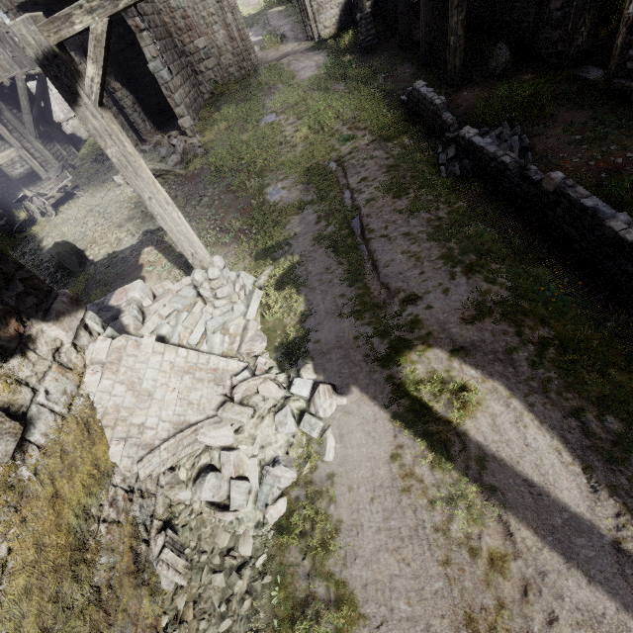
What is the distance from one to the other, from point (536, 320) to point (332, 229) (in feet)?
14.4

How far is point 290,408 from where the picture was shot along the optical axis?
468 centimetres

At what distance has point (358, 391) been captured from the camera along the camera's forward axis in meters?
4.62

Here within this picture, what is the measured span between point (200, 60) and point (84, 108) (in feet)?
55.4

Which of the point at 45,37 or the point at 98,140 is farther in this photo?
the point at 98,140

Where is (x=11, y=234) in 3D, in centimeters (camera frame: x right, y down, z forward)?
(-1645, -440, 1706)

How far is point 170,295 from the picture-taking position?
6965 mm

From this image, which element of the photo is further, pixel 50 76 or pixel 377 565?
pixel 50 76

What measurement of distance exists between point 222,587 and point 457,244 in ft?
20.3

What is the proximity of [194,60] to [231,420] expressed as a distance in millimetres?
19799

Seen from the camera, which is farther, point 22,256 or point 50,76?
point 22,256

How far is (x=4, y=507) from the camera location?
282cm

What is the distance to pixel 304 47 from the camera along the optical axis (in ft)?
55.2

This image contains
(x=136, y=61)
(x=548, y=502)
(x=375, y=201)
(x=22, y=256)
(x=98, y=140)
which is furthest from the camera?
(x=136, y=61)

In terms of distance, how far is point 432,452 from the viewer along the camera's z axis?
3855mm

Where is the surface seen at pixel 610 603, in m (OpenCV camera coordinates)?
(2.53, 2.47, 2.72)

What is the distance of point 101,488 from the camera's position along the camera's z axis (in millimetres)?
3752

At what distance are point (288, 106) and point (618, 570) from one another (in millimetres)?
15100

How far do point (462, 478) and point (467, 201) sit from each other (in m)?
5.24

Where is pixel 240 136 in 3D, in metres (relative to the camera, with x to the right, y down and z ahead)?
(-2.97, -7.05, 12.42)

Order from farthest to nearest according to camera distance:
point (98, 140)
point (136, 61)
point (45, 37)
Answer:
1. point (136, 61)
2. point (98, 140)
3. point (45, 37)

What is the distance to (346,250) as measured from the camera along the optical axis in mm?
6641

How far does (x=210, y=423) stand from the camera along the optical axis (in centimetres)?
475
